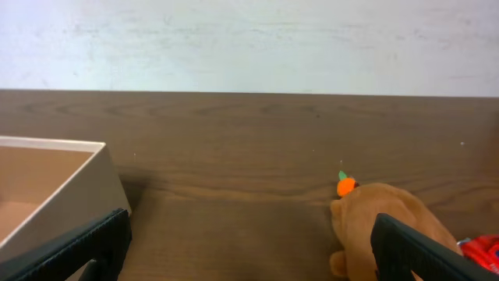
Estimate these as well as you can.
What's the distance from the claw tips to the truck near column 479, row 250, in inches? 9.5
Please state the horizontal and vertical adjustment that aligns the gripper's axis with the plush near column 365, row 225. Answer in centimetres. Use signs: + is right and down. +9.7, +8.1
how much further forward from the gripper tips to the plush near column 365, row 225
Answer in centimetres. 8.9
